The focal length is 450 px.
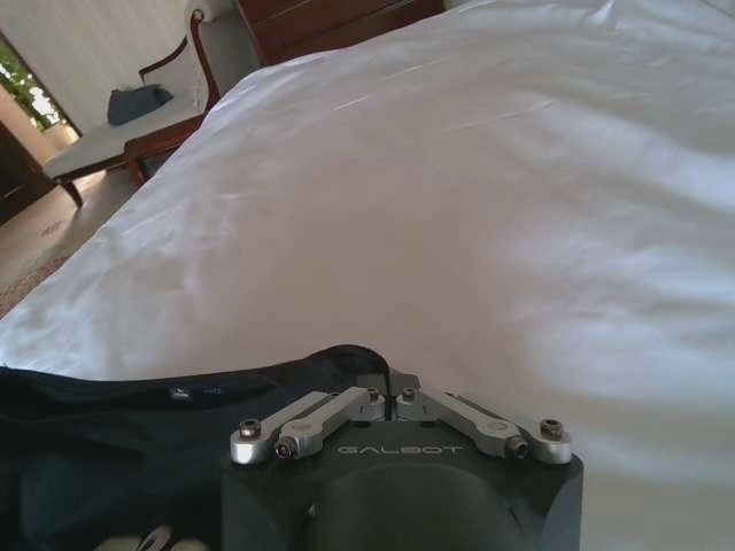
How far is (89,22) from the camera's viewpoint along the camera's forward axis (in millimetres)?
3221

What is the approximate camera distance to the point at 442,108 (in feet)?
2.122

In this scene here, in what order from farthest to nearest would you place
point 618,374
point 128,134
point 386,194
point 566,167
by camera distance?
1. point 128,134
2. point 386,194
3. point 566,167
4. point 618,374

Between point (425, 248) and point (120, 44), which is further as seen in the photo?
point (120, 44)

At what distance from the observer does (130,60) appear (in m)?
3.351

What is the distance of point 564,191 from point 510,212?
0.053 meters

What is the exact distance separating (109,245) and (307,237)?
442mm

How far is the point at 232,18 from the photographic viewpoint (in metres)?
2.686

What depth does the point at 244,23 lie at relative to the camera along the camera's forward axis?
104.18 inches

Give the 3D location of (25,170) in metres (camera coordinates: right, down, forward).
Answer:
(-3.145, -1.024, 4.163)

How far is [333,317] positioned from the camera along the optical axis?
404 mm

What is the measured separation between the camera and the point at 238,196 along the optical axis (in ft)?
2.246

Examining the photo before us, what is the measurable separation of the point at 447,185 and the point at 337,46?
2.431 metres

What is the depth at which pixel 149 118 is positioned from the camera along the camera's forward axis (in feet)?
10.069

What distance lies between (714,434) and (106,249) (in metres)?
0.810

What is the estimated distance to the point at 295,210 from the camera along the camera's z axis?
58.5cm

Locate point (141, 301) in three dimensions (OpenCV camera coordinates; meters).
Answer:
(-0.265, 0.026, 0.538)

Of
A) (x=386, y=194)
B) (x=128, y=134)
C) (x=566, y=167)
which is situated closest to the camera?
(x=566, y=167)

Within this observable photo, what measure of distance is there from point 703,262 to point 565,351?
11.7cm

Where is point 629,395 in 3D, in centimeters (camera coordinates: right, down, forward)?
(15.4, 6.7, 25.7)

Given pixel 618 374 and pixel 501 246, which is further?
pixel 501 246

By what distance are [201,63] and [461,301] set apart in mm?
2716

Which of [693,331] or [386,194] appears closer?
[693,331]
